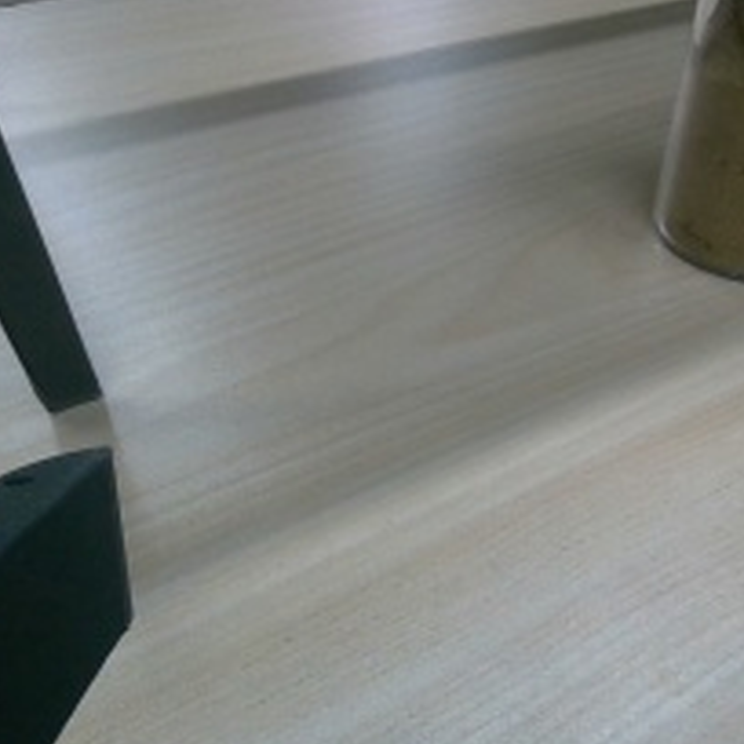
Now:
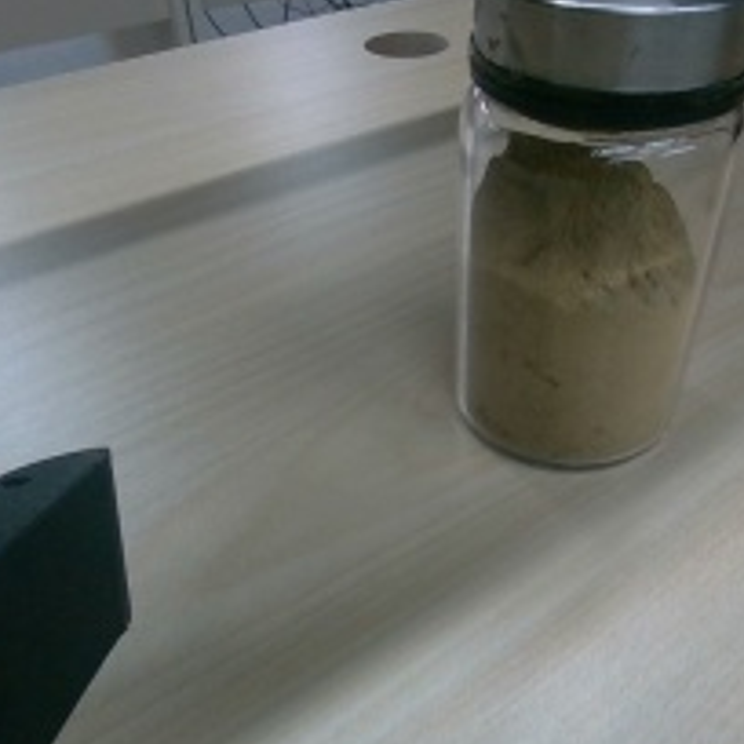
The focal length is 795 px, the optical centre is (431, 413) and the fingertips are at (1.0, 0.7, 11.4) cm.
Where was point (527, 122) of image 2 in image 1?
out of view
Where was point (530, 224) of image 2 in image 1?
out of view
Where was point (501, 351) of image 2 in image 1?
[720, 162]
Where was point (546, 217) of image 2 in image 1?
out of view
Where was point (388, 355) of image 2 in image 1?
[590, 190]
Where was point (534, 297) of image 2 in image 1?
out of view
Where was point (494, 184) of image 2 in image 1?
[725, 12]
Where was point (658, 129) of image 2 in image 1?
out of view
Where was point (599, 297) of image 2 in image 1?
out of view
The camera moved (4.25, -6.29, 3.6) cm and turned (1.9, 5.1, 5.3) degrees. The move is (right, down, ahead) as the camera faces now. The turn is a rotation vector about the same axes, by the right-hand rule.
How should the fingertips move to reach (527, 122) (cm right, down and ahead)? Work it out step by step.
Match in image 1: out of view, so can't triangulate
Depth by eye ≈ 19.3 cm
Right of the camera = (x - centre x) · depth / focal length = (527 - 431) · 19.3 / 795 = 2.3 cm
Down from the camera = (y - centre y) · depth / focal length = (122 - 413) · 19.3 / 795 = -7.1 cm
Offset = (right, down, depth) - fingertips = (2.3, -7.1, 19.3) - (1.0, 0.7, 11.4) = (1.3, -7.8, 7.9) cm
Would closing now pinch that exact spot? no
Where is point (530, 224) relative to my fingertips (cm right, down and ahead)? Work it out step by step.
Match in image 1: out of view, so can't triangulate
Depth by eye ≈ 20.6 cm
Right of the camera = (x - centre x) · depth / focal length = (530 - 431) · 20.6 / 795 = 2.6 cm
Down from the camera = (y - centre y) · depth / focal length = (224 - 413) · 20.6 / 795 = -4.9 cm
Offset = (right, down, depth) - fingertips = (2.6, -4.9, 20.6) - (1.0, 0.7, 11.4) = (1.6, -5.6, 9.2) cm
Would closing now pinch that exact spot? no
